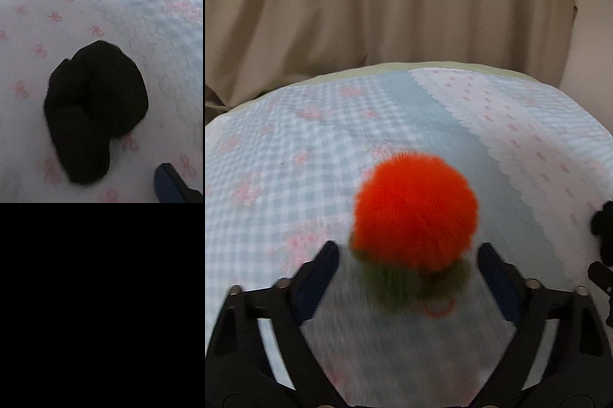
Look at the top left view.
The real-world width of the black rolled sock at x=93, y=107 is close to 4.7 cm.
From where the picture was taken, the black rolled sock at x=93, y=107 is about 11.3 cm away.
